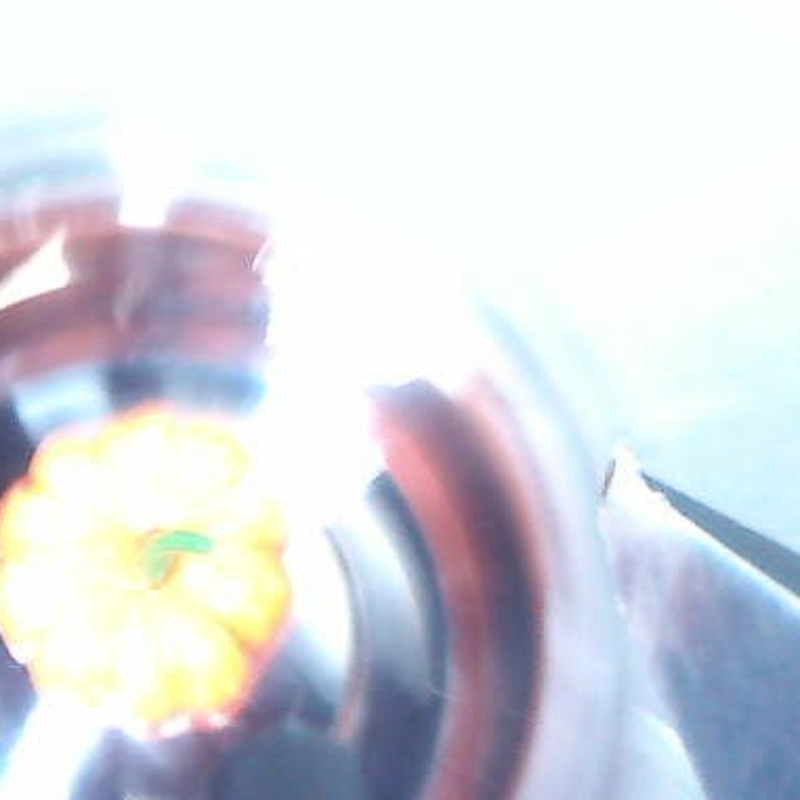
**In end-effector terms, how much left/right and up/down until the tool tip points at the pumpkin seen at <135, 586>?**
3.6 cm left and 8.5 cm down.

**Along the approach direction, how far is the pumpkin seen at <135, 586> past the fingertips?**
About 8.6 cm.

